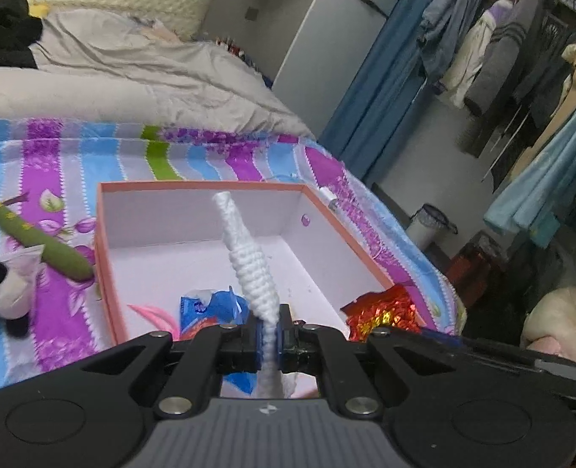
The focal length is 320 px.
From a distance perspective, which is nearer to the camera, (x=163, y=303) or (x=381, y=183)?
(x=163, y=303)

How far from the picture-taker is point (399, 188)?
237.3cm

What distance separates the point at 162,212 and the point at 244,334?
35.0cm

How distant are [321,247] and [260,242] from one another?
4.27 inches

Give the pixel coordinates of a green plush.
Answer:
(12,222)

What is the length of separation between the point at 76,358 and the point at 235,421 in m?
0.30

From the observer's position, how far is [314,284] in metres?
0.53

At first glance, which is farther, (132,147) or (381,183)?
(381,183)

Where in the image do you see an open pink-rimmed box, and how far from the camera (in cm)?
(203, 185), 42.4 cm

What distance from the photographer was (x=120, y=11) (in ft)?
4.08

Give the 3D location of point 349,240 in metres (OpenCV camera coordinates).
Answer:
(0.092, 0.010, 0.469)

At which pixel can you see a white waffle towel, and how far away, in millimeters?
(247,264), 146 millimeters

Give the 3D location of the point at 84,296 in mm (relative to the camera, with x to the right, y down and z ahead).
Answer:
(-252, 78, 330)

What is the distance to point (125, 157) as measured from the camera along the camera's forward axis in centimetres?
55.5

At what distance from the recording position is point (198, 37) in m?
1.68

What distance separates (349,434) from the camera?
0.167 ft

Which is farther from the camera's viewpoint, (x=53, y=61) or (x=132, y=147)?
(x=53, y=61)

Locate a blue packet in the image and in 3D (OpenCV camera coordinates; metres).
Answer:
(211, 309), at (-0.091, 0.090, 0.365)

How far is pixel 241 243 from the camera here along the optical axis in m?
0.15

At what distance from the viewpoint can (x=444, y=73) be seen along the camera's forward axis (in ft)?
3.95

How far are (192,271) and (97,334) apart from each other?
172 millimetres

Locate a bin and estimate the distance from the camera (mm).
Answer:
(429, 226), 1994 mm
